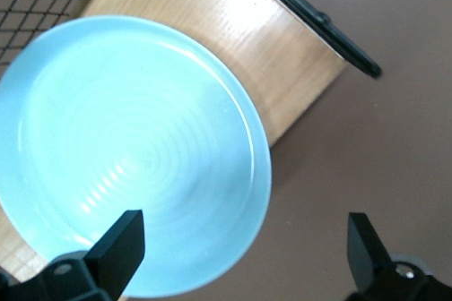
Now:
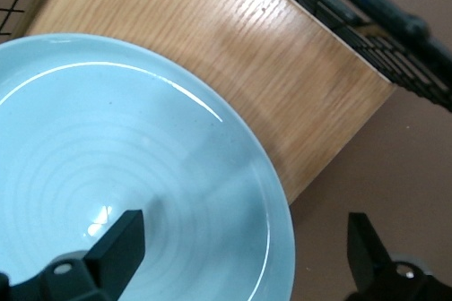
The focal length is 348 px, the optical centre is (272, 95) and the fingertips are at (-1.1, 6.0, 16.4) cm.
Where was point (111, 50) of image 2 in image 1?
[144, 29]
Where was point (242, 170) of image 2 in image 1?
[236, 121]
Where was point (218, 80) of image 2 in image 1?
[221, 53]
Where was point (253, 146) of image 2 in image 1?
[245, 102]
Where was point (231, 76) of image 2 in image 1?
[230, 51]
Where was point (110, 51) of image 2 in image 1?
[143, 29]
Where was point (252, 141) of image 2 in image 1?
[245, 98]
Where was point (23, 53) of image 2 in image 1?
[80, 29]
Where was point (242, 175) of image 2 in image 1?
[236, 124]
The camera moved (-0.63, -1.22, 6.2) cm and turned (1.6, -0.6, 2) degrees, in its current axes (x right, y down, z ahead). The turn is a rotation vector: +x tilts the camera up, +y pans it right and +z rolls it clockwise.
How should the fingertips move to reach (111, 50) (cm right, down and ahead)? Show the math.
Match in image 1: (144, 29)
Lens distortion: small
With the camera's turn undone = (144, 29) rotated by (-1.6, 0.6, -2) degrees = (147, 44)
Shift in x = 147 - 111 = 36 px
Pixels from centre = 147 - 272 = -125 px
Depth = (focal length * move right - pixels from centre * move ahead) / shift = (348 * (-0.63) - (-125) * 6.2) / 36 = (-219.24 - (-775)) / 36 = 555.76 / 36 = 15.4 cm
Right of the camera = (x - centre x) * depth / focal length = (111 - 272) * 15.4 / 348 = -7.1 cm
Down from the camera = (y - centre y) * depth / focal length = (50 - 95) * 15.4 / 348 = -2.0 cm
Offset = (right, down, depth) - fingertips = (-7.1, -2.0, 15.4) - (-1.1, 6.0, 16.4) = (-6.0, -8.0, -1.0) cm
Between the fingers? no
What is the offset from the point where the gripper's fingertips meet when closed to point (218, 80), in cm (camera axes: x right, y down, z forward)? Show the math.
Match in image 1: (221, 53)
Lens distortion: small
With the camera's turn undone = (221, 53) rotated by (-1.6, 0.6, -2) degrees = (224, 65)
Shift in y = 65 - 80 = -15 px
Pixels from centre = 65 - 95 = -30 px
Depth = (focal length * move down - pixels from centre * move ahead) / shift = (348 * (-1.22) - (-30) * 6.2) / (-15) = (-424.56 - (-186)) / (-15) = -238.56 / (-15) = 15.9 cm
Right of the camera = (x - centre x) * depth / focal length = (218 - 272) * 15.9 / 348 = -2.5 cm
Down from the camera = (y - centre y) * depth / focal length = (80 - 95) * 15.9 / 348 = -0.7 cm
Offset = (right, down, depth) - fingertips = (-2.5, -0.7, 15.9) - (-1.1, 6.0, 16.4) = (-1.4, -6.7, -0.5) cm
Between the fingers? no
